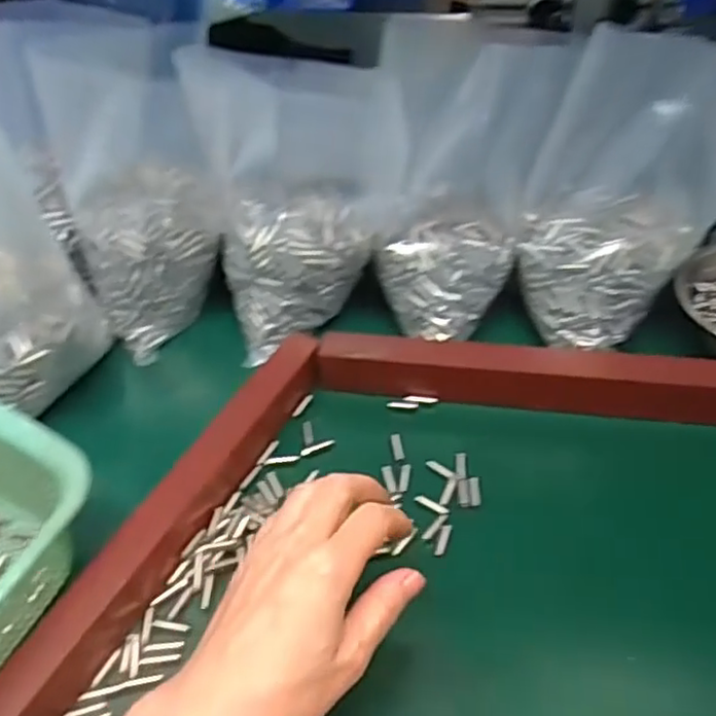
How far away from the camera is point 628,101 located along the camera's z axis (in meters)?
0.43

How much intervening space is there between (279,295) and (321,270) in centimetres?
4.1

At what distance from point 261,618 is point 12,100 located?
0.41 m

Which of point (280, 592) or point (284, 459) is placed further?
point (284, 459)

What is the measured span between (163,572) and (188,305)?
0.762 ft

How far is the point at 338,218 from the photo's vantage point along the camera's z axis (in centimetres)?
52.1

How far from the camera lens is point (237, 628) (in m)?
0.27

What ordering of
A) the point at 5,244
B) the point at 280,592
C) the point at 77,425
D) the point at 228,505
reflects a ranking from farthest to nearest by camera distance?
1. the point at 77,425
2. the point at 5,244
3. the point at 228,505
4. the point at 280,592

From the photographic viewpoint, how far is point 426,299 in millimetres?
507

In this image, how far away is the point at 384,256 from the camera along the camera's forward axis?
1.690 ft

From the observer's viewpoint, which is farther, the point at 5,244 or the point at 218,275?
the point at 218,275

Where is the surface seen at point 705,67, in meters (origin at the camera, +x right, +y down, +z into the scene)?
(0.208, -0.174, 0.409)

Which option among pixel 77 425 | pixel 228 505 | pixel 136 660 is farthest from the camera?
pixel 77 425

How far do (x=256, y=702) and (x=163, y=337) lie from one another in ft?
1.18

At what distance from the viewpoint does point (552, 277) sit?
0.49 metres

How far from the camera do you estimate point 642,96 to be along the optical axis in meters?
0.43

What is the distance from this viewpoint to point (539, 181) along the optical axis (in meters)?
0.48

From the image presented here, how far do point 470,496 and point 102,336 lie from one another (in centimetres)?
30.9

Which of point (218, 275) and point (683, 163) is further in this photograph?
point (218, 275)

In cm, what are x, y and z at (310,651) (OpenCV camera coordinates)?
(-1.9, 11.4, 26.4)

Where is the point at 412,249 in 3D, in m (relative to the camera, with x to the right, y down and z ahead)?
(0.040, -0.081, 0.503)

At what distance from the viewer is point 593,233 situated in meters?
0.49

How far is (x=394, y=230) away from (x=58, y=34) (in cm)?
27.3
